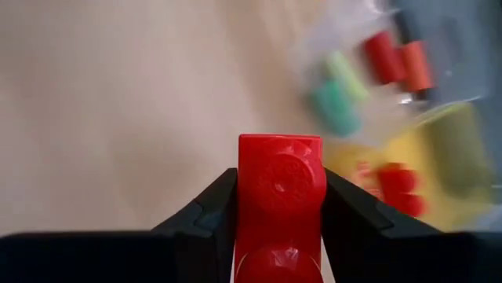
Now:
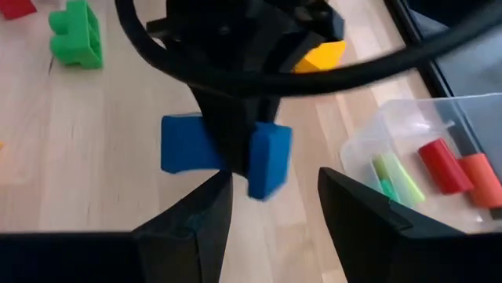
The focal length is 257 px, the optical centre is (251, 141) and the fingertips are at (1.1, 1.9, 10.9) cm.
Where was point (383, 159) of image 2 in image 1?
[329, 61]
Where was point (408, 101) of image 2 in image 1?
out of view
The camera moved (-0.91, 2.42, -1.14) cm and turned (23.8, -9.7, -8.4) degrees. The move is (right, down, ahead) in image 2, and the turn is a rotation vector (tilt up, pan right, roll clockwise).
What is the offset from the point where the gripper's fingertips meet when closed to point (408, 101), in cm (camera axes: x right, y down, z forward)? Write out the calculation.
In image 1: out of view, so can't triangulate
Depth ≈ 28.6 cm
Right of the camera ≈ 17.7 cm
Down from the camera ≈ -4.5 cm
From the fingertips = (right, down, depth) - fingertips = (17.7, -4.5, 28.6) - (1.1, 1.9, 10.9) = (16.6, -6.4, 17.7) cm
Between the fingers? no
